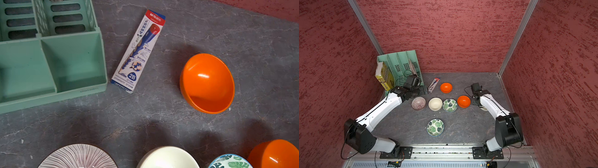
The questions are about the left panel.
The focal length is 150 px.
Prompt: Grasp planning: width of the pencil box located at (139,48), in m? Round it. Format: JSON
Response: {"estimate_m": 0.05}

